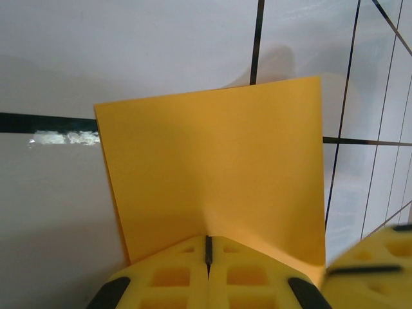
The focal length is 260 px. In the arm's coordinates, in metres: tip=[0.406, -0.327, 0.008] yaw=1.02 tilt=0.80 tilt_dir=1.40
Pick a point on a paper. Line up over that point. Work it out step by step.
Paper: at (219, 174)
Going straight down, the gripper lands at: (203, 245)
Gap right in the picture ≈ 0.006 m
Gap up in the picture ≈ 0.027 m
Picture right, in the arm's axes = (cos(yaw), sin(yaw)) = (cos(1.02), sin(1.02)) = (0.523, 0.852)
Picture up, in the arm's axes = (-sin(yaw), cos(yaw)) = (-0.852, 0.523)
Move = gap right * picture right + gap up * picture up = 0.006 * (0.523, 0.852) + 0.027 * (-0.852, 0.523) = (-0.020, 0.019) m
Target = tip + move = (0.406, -0.327) + (-0.020, 0.019) = (0.386, -0.308) m
Distance to move = sqrt((-0.020)^2 + 0.019^2) = 0.028 m
Lined up before the move (within 0.02 m)? 0.028 >= 0.02, so no
